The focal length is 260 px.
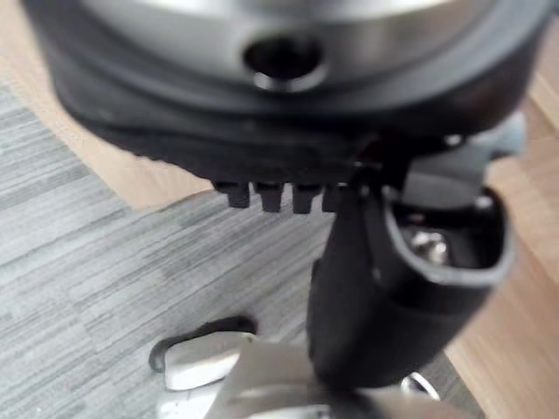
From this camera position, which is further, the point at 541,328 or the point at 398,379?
the point at 541,328

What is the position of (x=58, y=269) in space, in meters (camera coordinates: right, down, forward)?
(-0.453, 0.083, 0.503)

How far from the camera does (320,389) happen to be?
90 mm

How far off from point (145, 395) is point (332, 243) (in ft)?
1.933

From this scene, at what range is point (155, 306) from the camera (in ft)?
1.727

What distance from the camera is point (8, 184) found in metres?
0.518

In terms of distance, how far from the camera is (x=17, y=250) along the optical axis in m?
0.494

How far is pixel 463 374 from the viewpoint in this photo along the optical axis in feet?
2.076

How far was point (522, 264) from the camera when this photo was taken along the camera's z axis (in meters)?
0.696

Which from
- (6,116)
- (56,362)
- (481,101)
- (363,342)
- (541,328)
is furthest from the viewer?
(541,328)

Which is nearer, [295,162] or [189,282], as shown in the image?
[295,162]

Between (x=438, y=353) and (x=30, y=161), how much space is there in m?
0.776

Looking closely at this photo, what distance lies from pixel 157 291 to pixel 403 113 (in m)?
0.591

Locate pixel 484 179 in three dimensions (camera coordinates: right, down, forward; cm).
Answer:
(3.9, -1.0, 5.3)

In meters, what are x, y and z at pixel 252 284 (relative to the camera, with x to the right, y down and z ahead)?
(-0.088, 0.131, 0.583)

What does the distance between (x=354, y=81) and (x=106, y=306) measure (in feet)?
2.035

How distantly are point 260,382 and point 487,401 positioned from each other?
770mm

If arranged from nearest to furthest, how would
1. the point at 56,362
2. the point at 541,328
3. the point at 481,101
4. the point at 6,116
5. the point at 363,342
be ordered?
the point at 481,101 → the point at 363,342 → the point at 56,362 → the point at 6,116 → the point at 541,328

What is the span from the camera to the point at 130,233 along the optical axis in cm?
54.9

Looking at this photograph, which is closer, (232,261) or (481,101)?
(481,101)

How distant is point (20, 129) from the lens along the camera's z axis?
55.1 cm

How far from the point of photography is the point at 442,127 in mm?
48

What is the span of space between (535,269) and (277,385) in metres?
0.899
